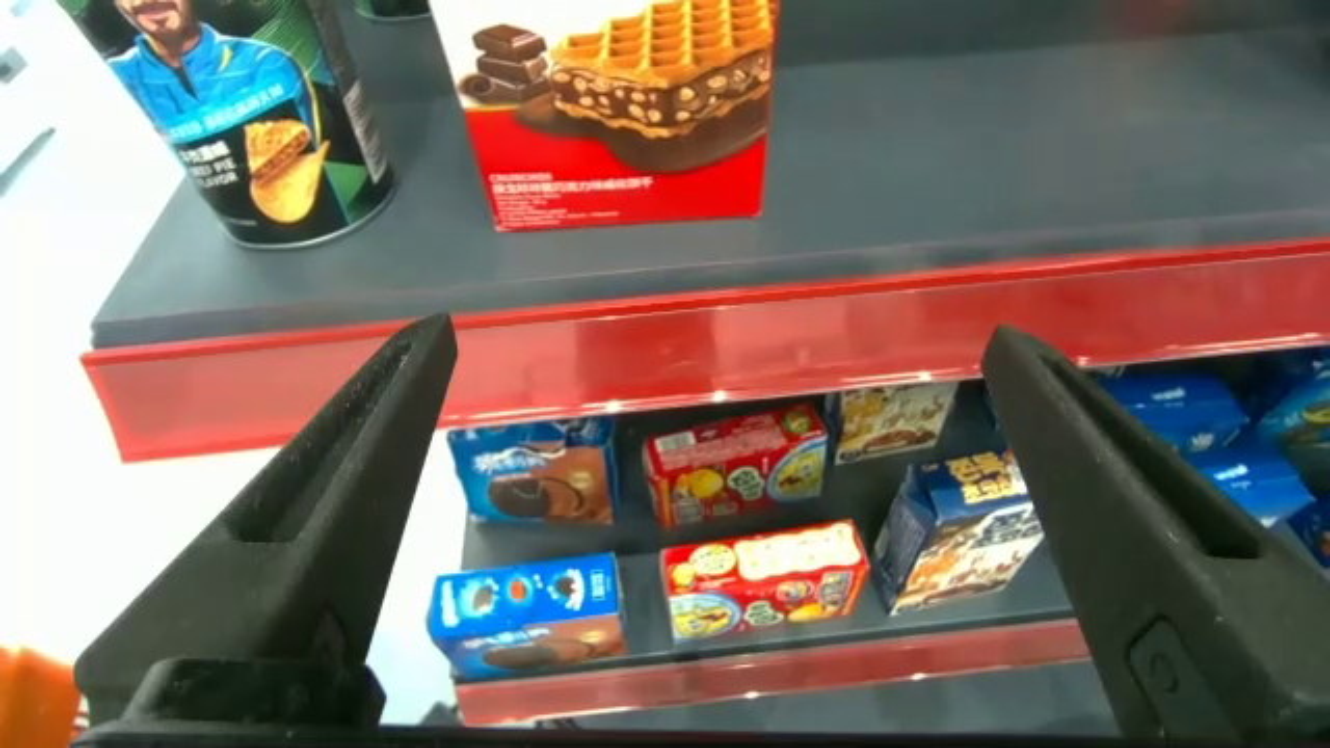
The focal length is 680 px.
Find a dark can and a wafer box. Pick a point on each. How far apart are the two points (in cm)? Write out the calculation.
Dark can: pixel (260, 125), depth ≈ 20.7 cm
Wafer box: pixel (616, 104), depth ≈ 20.6 cm
Difference across the image ≈ 11.0 cm
Depth difference = 20.7 - 20.6 = 0.1 cm
Total distance = sqrt(difference across the image^2 + depth difference^2) = sqrt(11.0^2 + 0.1^2) = 11.0 cm
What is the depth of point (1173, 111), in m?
0.28
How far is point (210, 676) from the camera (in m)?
0.06
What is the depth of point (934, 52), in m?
0.32
